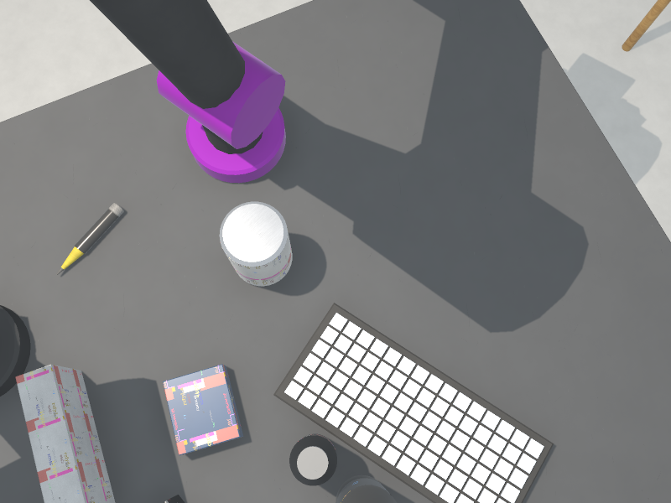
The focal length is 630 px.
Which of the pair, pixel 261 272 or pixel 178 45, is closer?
pixel 178 45

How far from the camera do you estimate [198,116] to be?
26.66 inches

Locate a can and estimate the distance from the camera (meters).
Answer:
(257, 243), 0.677 meters

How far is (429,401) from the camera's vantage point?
2.385ft

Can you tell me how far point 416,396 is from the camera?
73.1cm

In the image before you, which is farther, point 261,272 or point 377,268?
point 377,268

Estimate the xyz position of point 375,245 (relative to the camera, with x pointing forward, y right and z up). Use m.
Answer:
(0.793, 0.050, 0.008)

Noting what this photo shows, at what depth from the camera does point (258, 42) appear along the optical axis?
86.6 cm

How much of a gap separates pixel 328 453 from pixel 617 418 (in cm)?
35.9

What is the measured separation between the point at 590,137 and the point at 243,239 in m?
0.487

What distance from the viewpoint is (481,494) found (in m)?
0.704

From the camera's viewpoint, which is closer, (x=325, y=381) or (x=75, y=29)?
(x=325, y=381)

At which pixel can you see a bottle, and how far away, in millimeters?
(313, 459), 605 millimeters

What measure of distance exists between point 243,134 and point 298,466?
1.157ft

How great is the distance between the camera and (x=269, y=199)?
0.806m

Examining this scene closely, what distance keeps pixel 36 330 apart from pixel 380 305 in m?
0.417

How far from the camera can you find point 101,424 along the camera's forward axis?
0.731 m

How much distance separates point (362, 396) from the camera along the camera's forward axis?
2.386 feet

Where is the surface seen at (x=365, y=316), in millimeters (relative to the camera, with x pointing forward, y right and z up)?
(769, 36, -80)

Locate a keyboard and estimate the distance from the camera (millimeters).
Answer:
(411, 416), 723 millimeters

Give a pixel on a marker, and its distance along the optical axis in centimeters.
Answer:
(93,235), 77.4 centimeters
